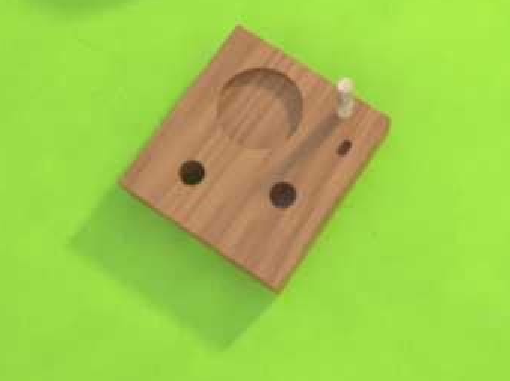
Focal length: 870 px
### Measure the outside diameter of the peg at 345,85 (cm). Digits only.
0.7

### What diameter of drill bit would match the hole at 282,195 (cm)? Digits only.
1.4

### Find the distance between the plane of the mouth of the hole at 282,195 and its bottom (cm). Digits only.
1.5

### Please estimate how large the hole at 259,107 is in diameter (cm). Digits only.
4.5

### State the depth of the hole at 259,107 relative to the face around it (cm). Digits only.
0.7

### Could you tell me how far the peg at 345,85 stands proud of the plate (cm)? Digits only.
3.8

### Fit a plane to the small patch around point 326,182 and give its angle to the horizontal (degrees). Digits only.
0

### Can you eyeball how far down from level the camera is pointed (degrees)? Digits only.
75

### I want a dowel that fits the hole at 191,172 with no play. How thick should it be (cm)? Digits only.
1.4

